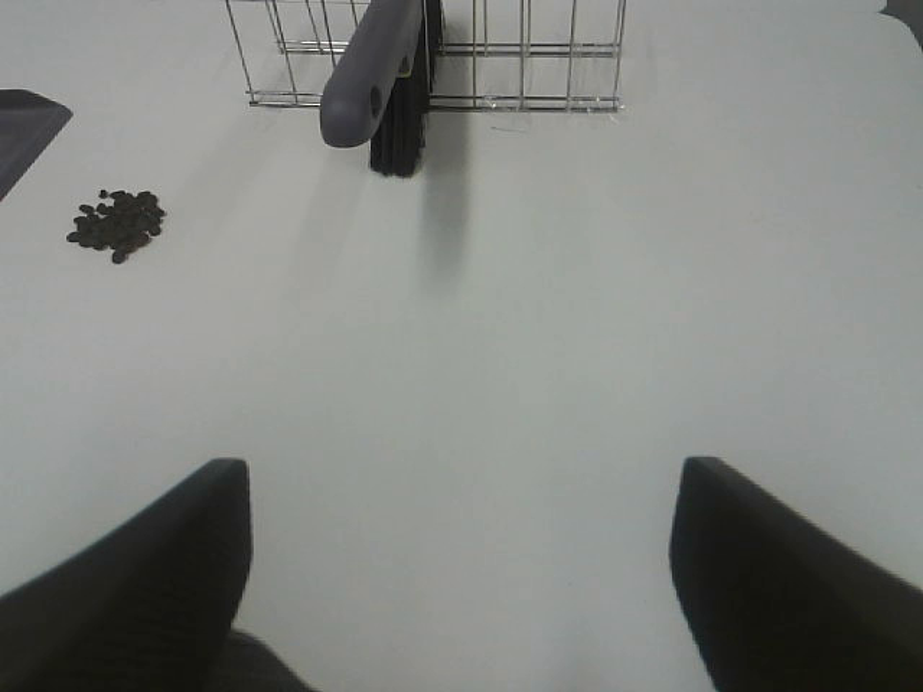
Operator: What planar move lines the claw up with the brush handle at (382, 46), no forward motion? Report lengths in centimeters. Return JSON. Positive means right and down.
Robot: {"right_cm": -3.3, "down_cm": -7.1}
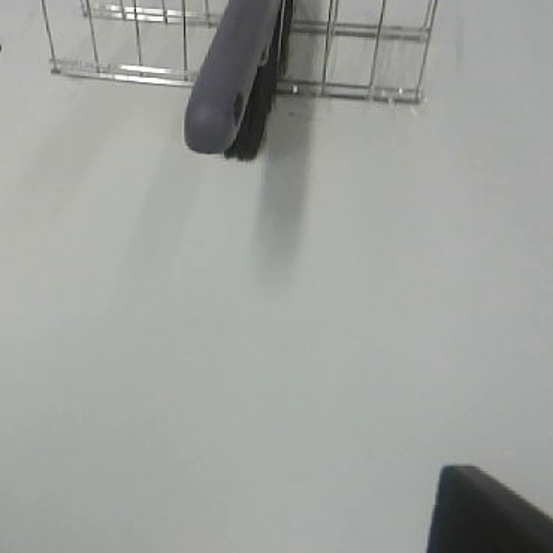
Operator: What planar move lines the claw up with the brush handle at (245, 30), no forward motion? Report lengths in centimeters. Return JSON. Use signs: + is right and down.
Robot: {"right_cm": 3.0, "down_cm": -7.6}
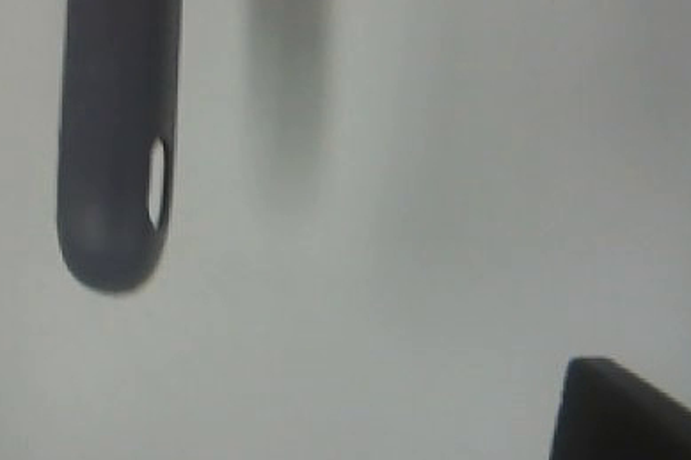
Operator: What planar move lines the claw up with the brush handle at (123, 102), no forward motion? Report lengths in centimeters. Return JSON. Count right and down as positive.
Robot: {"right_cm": -3.0, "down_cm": -1.7}
